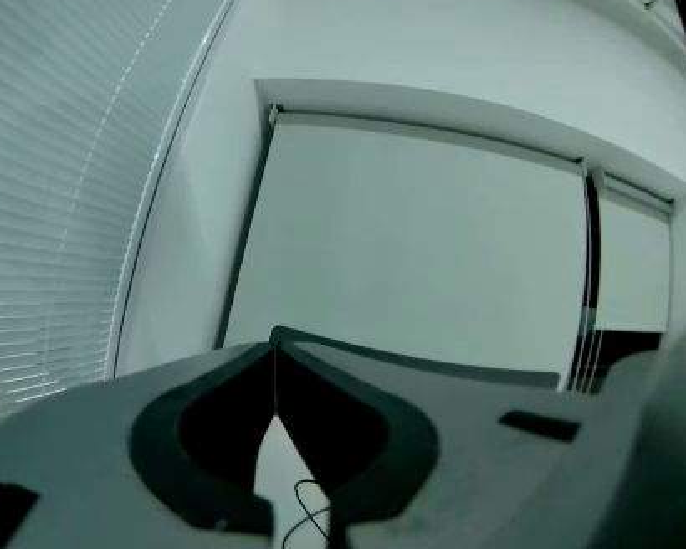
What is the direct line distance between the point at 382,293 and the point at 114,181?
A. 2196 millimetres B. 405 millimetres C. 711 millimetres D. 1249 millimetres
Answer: C.
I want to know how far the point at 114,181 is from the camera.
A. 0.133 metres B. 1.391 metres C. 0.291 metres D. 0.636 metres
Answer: C.
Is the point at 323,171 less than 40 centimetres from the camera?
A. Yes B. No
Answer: B.
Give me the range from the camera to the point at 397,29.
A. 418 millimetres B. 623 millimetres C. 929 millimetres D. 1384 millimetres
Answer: B.
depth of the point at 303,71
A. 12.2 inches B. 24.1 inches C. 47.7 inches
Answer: B.
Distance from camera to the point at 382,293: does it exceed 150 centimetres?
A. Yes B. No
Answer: B.
